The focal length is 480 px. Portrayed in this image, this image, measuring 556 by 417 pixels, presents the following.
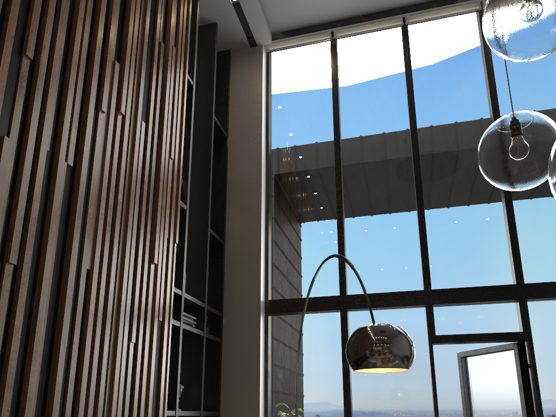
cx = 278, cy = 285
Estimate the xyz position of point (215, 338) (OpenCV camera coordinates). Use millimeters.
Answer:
(-643, 540, 4869)

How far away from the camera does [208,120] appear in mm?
5236

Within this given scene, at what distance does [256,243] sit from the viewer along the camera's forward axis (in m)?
5.24

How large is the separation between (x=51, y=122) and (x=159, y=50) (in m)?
1.63

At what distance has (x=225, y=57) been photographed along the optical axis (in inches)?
235

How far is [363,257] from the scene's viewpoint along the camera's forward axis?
5166mm

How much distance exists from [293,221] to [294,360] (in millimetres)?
1590

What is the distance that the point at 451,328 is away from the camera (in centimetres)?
475

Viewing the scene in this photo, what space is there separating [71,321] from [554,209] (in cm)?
458

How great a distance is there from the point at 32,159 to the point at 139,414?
167 cm

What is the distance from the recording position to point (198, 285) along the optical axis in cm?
474

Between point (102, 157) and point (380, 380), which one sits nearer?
point (102, 157)

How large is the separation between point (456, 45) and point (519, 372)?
12.4 feet

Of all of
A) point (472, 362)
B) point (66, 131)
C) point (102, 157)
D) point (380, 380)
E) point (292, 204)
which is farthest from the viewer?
point (292, 204)

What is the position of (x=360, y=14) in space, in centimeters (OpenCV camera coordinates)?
(100, -327, 572)

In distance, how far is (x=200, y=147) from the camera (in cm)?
517

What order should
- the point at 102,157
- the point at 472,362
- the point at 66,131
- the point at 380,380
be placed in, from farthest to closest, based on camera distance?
1. the point at 472,362
2. the point at 380,380
3. the point at 102,157
4. the point at 66,131

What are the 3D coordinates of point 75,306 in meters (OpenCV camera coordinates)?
(-1.10, 0.11, 2.58)

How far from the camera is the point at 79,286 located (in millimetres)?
2609

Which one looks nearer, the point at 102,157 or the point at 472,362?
the point at 102,157

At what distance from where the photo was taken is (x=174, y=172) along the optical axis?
12.6 ft

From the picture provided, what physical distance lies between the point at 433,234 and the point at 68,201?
12.2 ft
